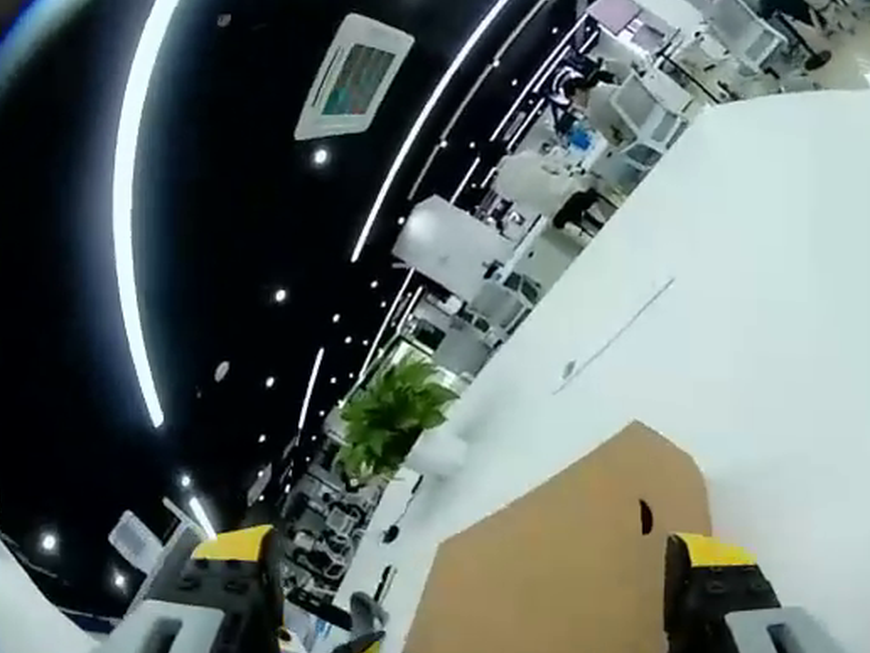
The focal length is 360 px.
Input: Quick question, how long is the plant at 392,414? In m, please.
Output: 0.380 m
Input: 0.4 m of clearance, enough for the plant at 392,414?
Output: yes
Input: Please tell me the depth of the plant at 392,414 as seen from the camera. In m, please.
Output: 0.863 m
